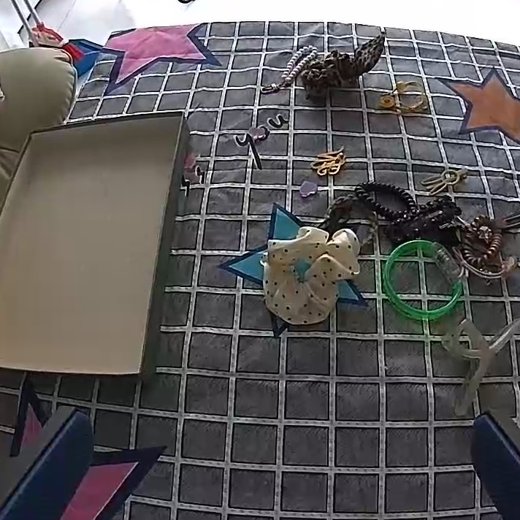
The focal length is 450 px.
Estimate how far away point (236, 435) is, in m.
0.366
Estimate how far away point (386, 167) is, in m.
0.470
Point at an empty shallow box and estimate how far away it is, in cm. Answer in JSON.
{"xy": [85, 249], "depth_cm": 44.4}
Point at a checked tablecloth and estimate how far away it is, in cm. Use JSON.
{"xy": [312, 439], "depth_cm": 36.2}
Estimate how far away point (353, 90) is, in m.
0.523
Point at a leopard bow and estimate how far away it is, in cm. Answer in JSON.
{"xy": [339, 67], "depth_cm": 48.4}
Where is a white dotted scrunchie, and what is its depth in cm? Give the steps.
Location: (310, 273)
Opposite edges: (311, 228), (311, 325)
Span in the image = 325 − 228 = 97 px
Real span ≈ 8.6 cm
Depth = focal length × real span ÷ span in the image = 450 × 8.6 ÷ 97 = 39.9 cm
